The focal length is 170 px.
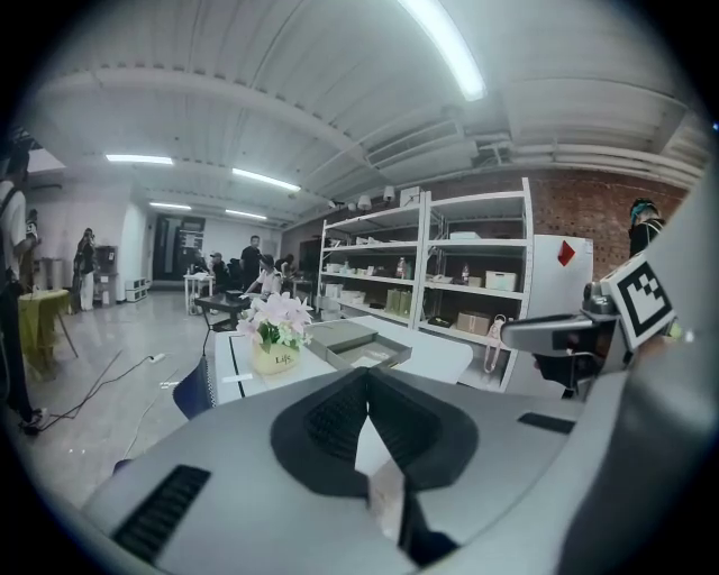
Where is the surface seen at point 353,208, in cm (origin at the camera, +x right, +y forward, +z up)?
(-15.4, 264.6, 130.1)

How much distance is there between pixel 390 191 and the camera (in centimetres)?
207.7

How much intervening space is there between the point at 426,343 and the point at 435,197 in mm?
2335

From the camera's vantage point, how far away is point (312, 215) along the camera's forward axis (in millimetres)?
4636

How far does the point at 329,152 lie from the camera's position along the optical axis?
2.235 metres

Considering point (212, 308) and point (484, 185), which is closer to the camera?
point (212, 308)

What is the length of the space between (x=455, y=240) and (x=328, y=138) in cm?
193.7

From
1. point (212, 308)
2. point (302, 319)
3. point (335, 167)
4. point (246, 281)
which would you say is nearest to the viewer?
point (302, 319)

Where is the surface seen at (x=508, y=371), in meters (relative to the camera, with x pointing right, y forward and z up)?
(1.226, 1.085, -0.709)

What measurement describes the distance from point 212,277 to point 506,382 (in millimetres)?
4614

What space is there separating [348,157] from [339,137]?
0.584 meters

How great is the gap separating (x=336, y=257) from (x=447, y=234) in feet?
7.335

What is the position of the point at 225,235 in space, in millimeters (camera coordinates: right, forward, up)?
(-4702, 4765, 1783)

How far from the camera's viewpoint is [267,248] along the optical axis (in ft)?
18.520

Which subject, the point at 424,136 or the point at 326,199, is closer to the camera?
the point at 424,136

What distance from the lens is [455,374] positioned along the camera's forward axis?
47.1 cm

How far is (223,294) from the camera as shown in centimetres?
173.1

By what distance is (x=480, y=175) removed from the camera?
174.3cm

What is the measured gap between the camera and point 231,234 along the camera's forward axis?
4.916m

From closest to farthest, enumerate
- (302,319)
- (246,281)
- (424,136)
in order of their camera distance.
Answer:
(302,319), (424,136), (246,281)

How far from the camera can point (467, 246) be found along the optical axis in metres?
1.454

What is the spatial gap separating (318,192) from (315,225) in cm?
105.8

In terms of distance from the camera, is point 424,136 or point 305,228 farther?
point 305,228
